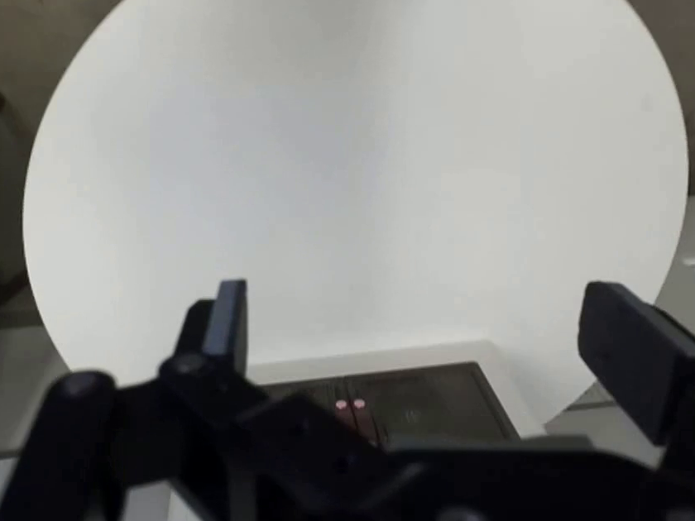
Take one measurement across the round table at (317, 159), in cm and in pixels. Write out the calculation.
Physical size ≈ 86.8 cm
Edges: (41, 124), (685, 207)
Size in the image = √((685 - 41)² + (207 - 124)²) = 649 px
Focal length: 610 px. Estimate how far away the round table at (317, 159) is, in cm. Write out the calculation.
Distance from the camera = focal length · physical size / size in the image = 610 · 86.8 / 649 = 81.6 cm
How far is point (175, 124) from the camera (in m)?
0.77
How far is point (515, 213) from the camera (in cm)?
84.0
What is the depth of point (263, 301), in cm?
88.2
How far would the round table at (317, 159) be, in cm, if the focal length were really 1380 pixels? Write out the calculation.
Distance from the camera = focal length · physical size / size in the image = 1380 · 86.8 / 649 = 184.6 cm
